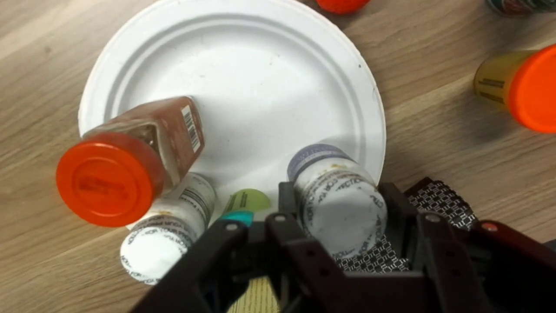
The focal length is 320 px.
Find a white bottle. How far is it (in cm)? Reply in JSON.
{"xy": [172, 225], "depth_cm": 18.6}
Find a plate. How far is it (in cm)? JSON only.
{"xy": [269, 68], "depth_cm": 22.7}
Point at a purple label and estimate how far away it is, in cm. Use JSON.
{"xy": [315, 152], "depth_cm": 18.7}
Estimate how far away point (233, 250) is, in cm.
10.8
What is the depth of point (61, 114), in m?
0.242
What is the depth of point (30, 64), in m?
0.230
